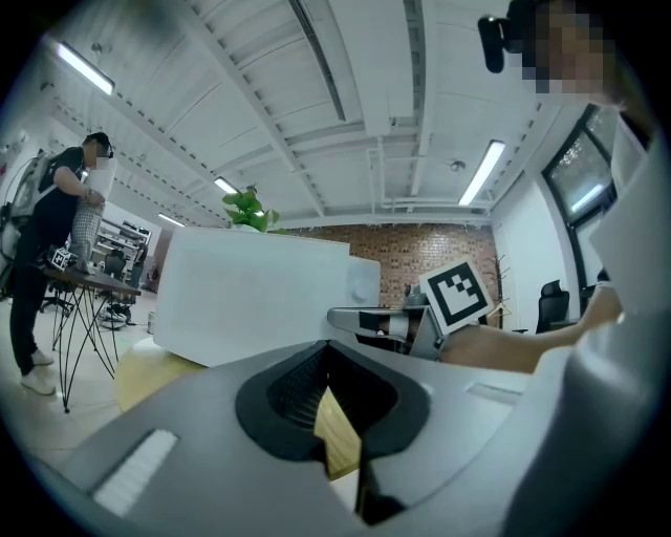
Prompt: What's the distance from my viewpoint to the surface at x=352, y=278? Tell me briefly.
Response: It's roughly 0.32 m from the lens.

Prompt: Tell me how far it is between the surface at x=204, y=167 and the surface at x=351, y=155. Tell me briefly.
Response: They're about 2.63 m apart.

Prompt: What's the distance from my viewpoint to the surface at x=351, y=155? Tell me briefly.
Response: I'd say 2.01 m.

